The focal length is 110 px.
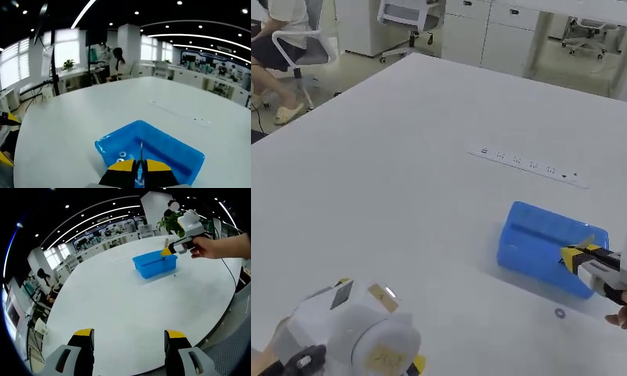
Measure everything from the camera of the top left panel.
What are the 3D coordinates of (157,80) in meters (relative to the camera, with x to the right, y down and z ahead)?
(0.283, -0.124, 0.916)

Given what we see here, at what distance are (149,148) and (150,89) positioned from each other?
48.9 cm

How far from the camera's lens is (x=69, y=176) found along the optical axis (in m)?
0.139

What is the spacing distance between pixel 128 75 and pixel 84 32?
326.6cm

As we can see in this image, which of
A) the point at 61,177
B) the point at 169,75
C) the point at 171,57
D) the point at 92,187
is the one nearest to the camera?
the point at 92,187

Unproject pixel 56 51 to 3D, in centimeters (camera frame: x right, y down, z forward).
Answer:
(-273.1, -174.4, 327.9)

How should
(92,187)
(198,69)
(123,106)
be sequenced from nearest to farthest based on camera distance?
(92,187), (123,106), (198,69)

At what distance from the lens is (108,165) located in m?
0.162

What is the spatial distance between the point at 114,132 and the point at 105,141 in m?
0.028

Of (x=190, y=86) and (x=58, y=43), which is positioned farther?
(x=58, y=43)

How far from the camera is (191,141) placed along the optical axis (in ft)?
0.722

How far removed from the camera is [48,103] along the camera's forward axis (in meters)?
0.490

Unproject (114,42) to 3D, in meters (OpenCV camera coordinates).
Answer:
(-0.567, -2.428, 4.525)

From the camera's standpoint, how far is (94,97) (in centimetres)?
53.9

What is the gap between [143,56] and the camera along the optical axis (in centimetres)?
527.7

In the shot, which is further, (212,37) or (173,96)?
(212,37)

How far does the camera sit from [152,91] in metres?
0.618

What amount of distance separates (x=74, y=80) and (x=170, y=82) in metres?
2.834

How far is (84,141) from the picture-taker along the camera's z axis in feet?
0.788

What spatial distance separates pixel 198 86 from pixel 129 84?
2.063m

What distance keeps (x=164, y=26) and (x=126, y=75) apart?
11.697 ft

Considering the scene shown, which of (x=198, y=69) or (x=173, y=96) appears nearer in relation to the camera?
(x=173, y=96)

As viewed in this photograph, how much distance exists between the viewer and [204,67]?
3.970 m
